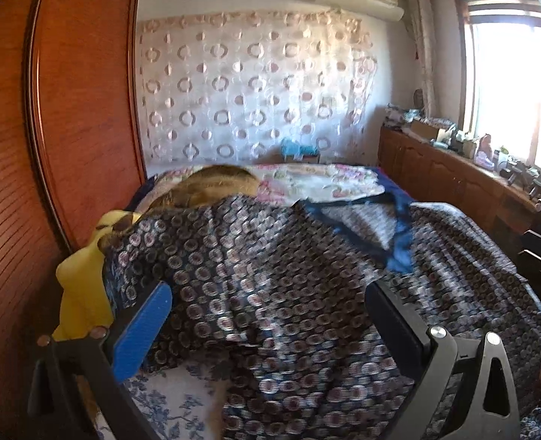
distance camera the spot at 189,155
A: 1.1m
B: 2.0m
B: 2.0m

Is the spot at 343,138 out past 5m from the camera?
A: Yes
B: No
B: No

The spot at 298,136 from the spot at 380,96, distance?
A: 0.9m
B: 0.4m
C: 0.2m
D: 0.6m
A: 0.9m

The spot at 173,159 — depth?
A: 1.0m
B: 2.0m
B: 2.0m

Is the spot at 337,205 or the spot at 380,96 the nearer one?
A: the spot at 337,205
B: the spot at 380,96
A: the spot at 337,205

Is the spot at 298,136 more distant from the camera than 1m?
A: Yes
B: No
A: Yes

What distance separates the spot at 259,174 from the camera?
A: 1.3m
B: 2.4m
A: 1.3m

